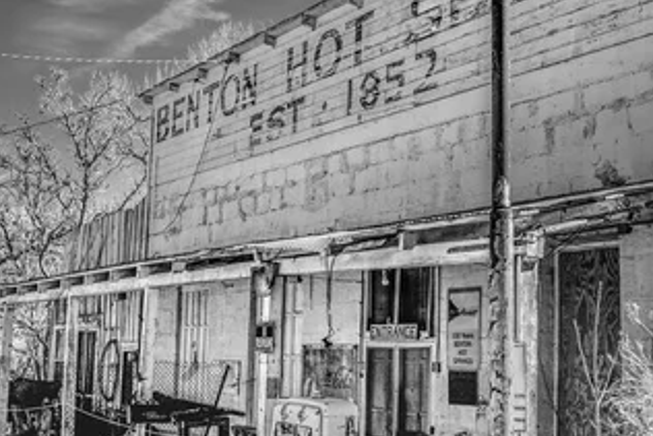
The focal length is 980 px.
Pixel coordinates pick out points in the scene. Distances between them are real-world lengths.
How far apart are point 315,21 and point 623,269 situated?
772cm

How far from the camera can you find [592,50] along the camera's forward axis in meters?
10.2

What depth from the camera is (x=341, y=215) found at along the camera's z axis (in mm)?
14081

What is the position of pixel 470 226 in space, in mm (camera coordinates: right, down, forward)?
(1371, 78, 9273)

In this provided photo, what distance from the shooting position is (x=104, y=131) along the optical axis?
34935 millimetres

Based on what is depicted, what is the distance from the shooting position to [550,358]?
10.2m

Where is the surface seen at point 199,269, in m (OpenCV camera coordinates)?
(-1.60, 0.65, 12.52)

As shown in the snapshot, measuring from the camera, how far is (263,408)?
32.5 ft

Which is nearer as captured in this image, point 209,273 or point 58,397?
point 209,273

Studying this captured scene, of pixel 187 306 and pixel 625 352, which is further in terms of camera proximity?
pixel 187 306

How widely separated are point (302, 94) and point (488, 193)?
4.95 m

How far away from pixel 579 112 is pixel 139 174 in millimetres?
27641

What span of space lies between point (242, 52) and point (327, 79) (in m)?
3.00

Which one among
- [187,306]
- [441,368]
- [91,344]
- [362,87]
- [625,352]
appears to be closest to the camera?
[625,352]

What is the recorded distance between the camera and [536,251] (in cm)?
805

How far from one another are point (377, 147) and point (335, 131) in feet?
3.75

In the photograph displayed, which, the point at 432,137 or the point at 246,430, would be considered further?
the point at 246,430

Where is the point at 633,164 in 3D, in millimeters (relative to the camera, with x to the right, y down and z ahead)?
(3054, -534, 9564)

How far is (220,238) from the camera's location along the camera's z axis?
17483 millimetres

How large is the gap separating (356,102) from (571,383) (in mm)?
5732

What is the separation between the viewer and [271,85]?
53.8 ft

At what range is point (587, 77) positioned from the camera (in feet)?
33.5

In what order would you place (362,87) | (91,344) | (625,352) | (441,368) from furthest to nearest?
1. (91,344)
2. (362,87)
3. (441,368)
4. (625,352)
